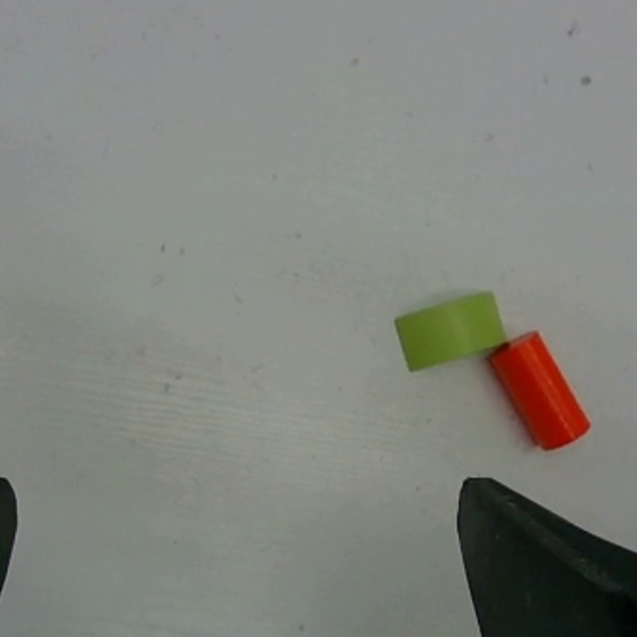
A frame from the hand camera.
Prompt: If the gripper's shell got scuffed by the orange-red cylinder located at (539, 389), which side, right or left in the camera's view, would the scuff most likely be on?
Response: Right.

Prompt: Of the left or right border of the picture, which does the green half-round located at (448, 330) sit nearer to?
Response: Right.

